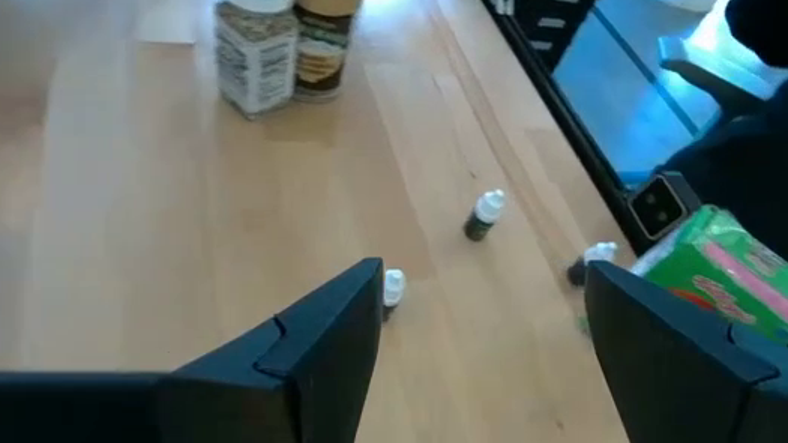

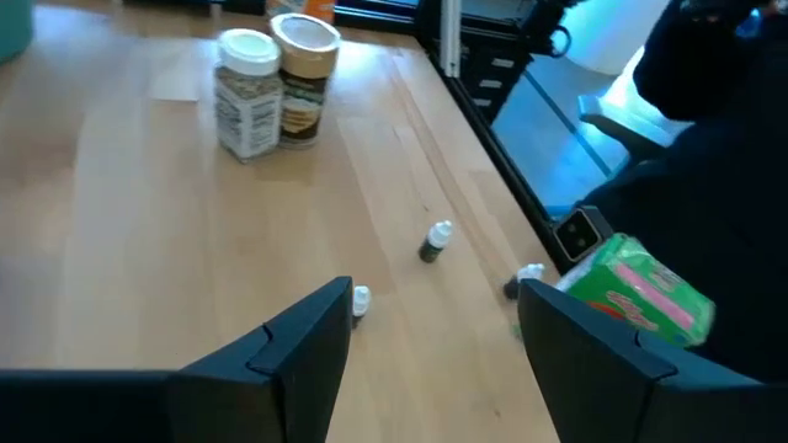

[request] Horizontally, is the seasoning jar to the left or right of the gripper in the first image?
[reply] Left
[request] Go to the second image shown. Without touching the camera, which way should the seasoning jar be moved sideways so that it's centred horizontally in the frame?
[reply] Right
